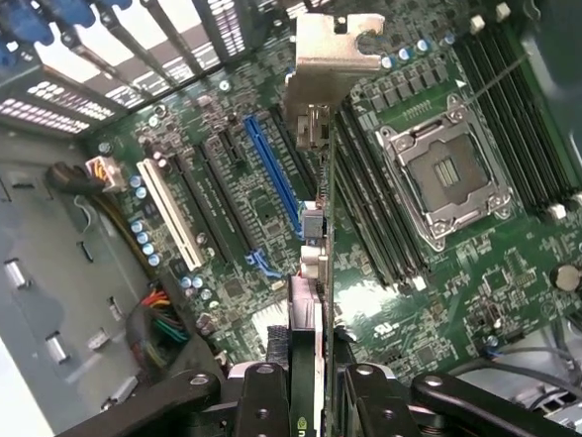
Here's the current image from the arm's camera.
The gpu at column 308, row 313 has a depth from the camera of 13.5 cm.
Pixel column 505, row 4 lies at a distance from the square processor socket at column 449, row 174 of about 12.2 cm.
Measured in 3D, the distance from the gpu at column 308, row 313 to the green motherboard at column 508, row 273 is 23.0 cm.
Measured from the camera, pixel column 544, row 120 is 29.2 cm away.
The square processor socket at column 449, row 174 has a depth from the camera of 29.2 cm.
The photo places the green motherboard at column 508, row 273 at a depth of 29.9 cm.
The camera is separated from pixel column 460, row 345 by 30.2 cm.
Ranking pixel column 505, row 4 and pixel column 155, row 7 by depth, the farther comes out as pixel column 505, row 4.
